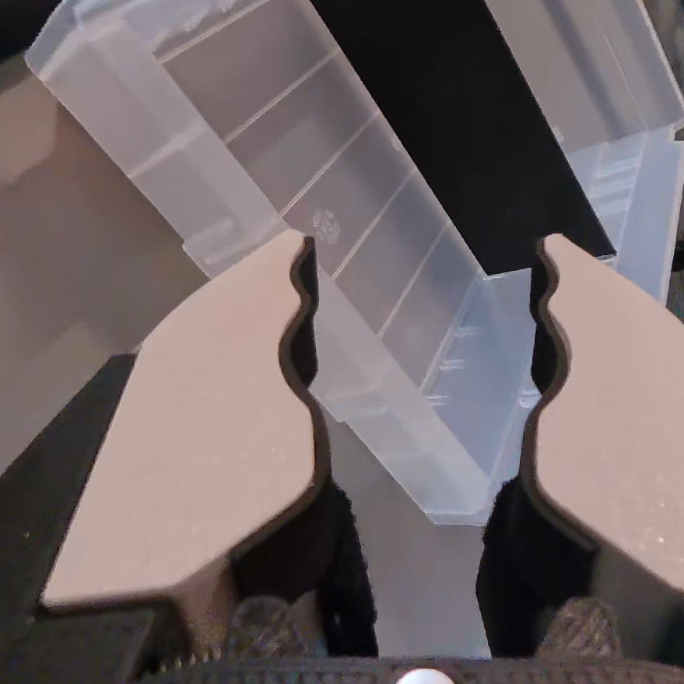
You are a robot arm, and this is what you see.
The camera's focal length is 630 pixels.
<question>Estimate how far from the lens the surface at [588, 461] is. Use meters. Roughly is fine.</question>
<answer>0.07 m.</answer>
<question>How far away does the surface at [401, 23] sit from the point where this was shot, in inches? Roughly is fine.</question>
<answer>10 in.</answer>
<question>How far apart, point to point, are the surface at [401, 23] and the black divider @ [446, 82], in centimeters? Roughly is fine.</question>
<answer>3 cm.</answer>
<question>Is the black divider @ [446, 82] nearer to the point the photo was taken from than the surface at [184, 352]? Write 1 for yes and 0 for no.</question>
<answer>0</answer>
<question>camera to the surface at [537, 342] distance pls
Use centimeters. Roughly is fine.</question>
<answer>10 cm.</answer>
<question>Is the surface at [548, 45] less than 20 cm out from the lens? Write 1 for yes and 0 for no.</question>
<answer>0</answer>
